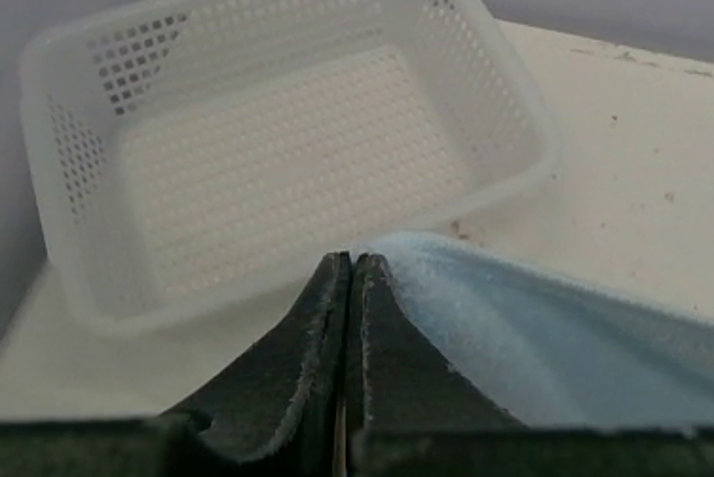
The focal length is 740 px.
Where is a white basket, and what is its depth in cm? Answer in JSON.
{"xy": [225, 132], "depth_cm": 63.8}
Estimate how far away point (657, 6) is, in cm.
68.8
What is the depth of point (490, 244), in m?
0.593
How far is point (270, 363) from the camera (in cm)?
9.0
